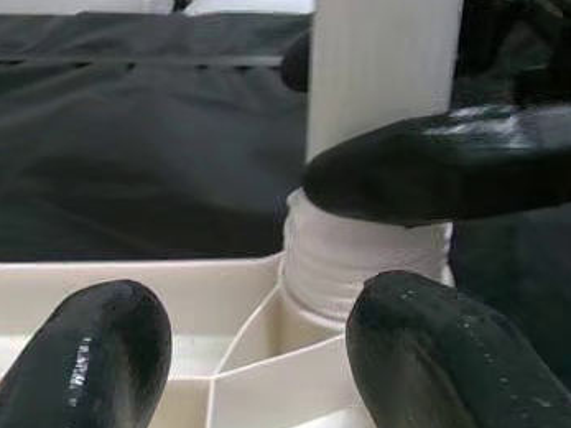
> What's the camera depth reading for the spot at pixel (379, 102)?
17.7 centimetres
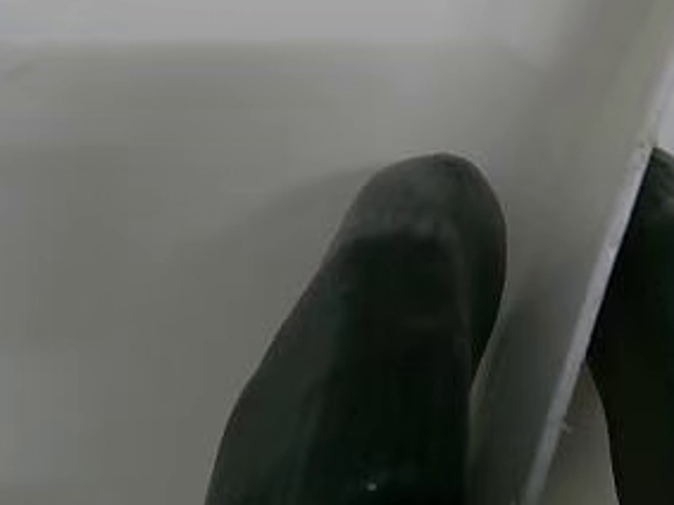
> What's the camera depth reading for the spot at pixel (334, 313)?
7.0 centimetres
